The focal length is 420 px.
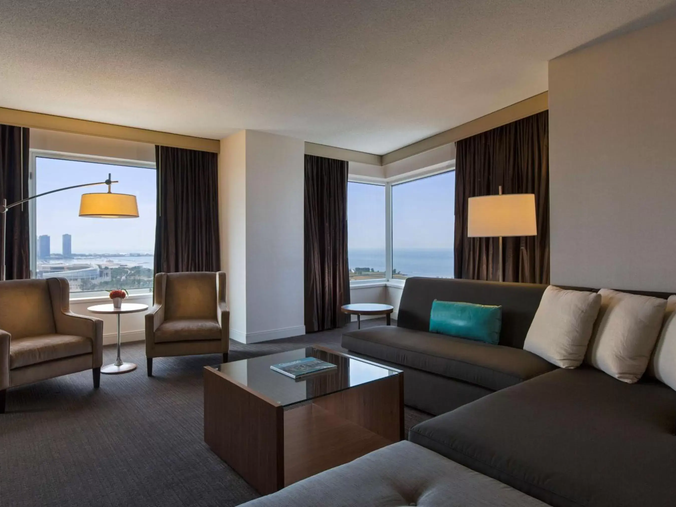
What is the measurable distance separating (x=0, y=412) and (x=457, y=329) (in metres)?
3.26

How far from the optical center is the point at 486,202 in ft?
10.8

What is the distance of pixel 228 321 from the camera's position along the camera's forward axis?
3826 millimetres

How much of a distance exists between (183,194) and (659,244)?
4692mm

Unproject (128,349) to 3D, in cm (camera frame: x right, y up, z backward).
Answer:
(-233, -107, -454)

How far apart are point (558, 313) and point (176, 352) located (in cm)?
305

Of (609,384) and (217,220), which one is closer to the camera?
(609,384)

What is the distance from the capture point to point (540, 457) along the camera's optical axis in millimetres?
1390

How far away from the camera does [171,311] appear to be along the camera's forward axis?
4204 mm

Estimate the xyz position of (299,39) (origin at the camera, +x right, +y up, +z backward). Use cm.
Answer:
(-26, 145, -282)

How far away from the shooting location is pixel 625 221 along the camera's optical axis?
2.83 meters

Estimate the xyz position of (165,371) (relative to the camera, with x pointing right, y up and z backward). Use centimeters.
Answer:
(-160, -109, -379)

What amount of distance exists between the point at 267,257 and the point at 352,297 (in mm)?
1751

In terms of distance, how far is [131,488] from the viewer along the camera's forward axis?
1948 millimetres

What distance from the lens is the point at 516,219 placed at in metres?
3.17

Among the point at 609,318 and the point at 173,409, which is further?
the point at 173,409

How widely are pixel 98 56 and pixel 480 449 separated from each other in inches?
134

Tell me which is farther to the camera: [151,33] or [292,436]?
[151,33]

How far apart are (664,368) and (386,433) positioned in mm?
1381

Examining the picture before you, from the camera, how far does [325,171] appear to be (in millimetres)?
5790

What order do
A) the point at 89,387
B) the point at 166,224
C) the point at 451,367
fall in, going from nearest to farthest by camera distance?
the point at 451,367 → the point at 89,387 → the point at 166,224

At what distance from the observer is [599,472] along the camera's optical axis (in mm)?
1295

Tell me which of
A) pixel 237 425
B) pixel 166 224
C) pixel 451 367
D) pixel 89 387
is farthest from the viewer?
pixel 166 224
